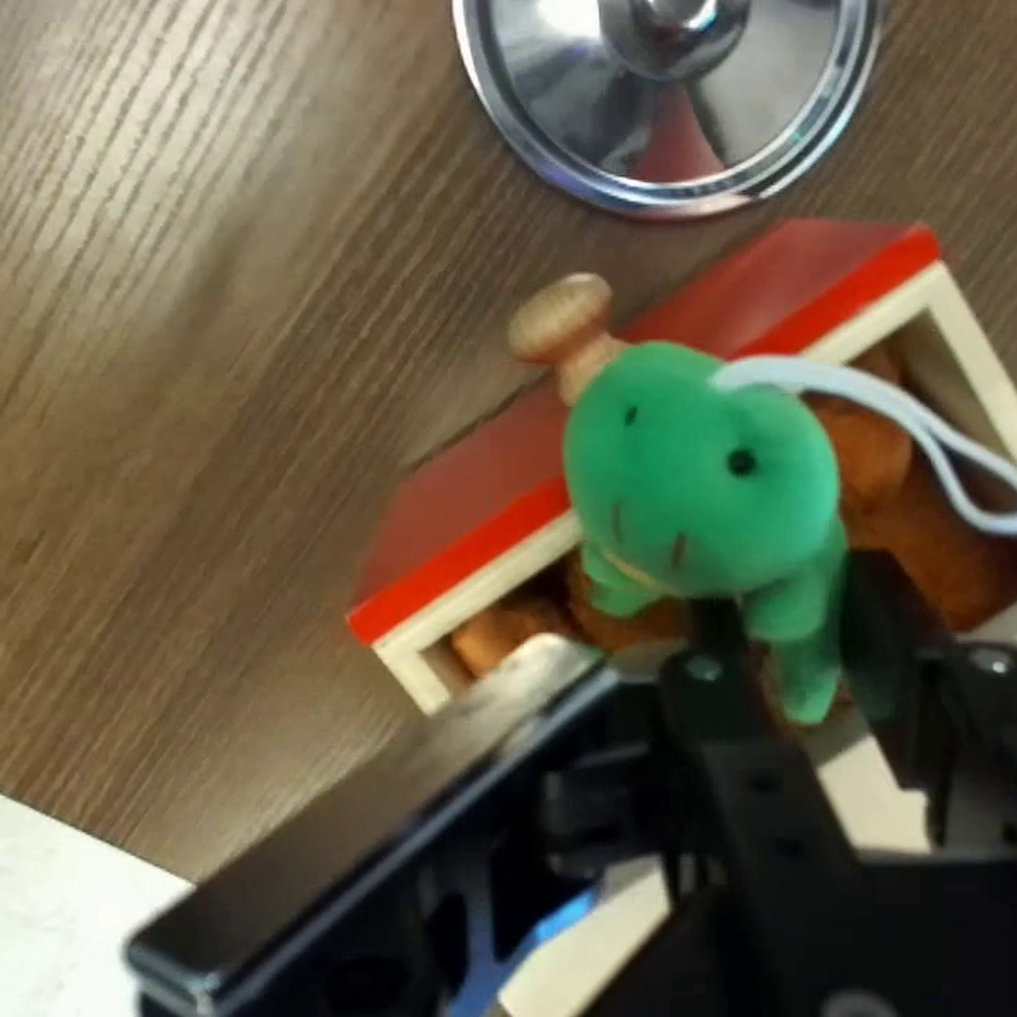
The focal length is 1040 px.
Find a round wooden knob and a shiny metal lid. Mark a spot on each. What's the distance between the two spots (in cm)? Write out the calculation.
Round wooden knob: pixel (560, 336), depth ≈ 19.5 cm
Shiny metal lid: pixel (673, 103), depth ≈ 23.7 cm
Gap in the image plane ≈ 6.5 cm
Depth gap = 23.7 − 19.5 = 4.2 cm
Total distance = √(gap in the image plane² + depth gap²) = √(6.5² + 4.2²) = 7.7 cm
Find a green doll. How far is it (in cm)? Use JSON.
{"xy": [698, 454], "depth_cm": 14.0}
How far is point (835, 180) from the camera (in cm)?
25.2
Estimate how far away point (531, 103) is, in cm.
23.4
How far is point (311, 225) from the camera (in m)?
0.241
